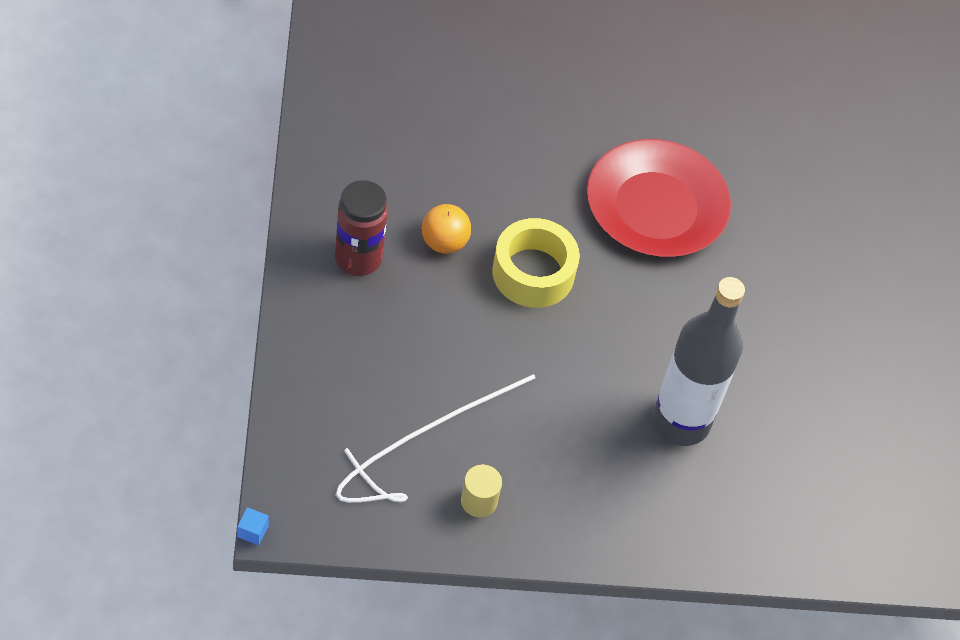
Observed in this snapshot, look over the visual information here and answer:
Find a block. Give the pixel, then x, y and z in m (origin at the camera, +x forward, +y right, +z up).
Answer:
(252, 526), at (2.301, -0.267, -0.242)

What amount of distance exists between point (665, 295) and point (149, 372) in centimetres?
97.9

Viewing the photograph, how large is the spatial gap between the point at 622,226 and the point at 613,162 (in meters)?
0.100

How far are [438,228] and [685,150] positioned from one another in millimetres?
384

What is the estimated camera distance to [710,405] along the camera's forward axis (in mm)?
2372

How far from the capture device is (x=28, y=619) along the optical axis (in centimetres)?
291.0

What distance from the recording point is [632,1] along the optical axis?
2845 mm

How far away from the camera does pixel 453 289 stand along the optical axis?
8.343ft

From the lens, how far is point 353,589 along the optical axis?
2989 millimetres

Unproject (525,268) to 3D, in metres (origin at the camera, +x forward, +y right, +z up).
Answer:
(2.572, 0.060, 0.068)

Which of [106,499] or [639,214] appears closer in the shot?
[639,214]

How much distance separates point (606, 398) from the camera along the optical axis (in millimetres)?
2477

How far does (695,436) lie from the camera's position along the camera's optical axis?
2.434m

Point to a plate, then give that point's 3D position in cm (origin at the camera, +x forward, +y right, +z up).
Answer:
(659, 197), at (265.2, 24.3, 16.6)

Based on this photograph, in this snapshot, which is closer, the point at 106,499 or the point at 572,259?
the point at 572,259

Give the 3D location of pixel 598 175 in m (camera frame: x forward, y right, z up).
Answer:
(2.643, 0.160, 0.195)

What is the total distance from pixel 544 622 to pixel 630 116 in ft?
2.619

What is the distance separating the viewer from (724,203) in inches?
103.84

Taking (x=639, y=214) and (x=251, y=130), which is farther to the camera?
(x=251, y=130)
